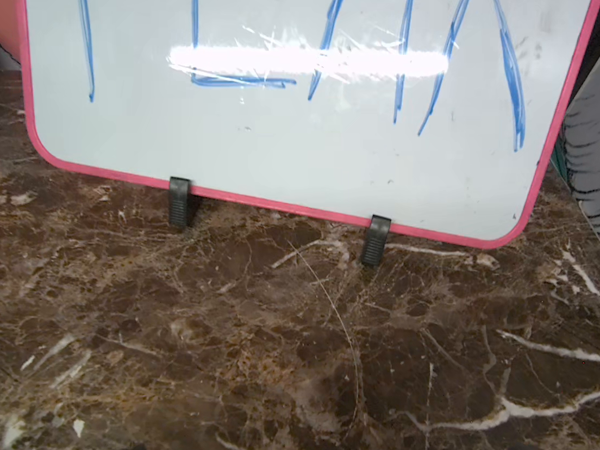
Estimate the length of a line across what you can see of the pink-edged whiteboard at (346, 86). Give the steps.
Physical size: about 34.5 cm
Opposite edges: (24, 86), (571, 86)
Size in the image = 571 - 24 = 547 px
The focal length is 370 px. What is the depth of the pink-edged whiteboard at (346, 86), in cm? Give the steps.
Depth = focal length * physical size / size in the image = 370 * 34.5 / 547 = 23.3 cm
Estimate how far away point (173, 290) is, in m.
0.233
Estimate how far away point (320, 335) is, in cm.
22.6
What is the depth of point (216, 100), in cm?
23.4
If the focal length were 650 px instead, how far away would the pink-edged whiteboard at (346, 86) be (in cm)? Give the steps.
Depth = focal length * physical size / size in the image = 650 * 34.5 / 547 = 41.0 cm
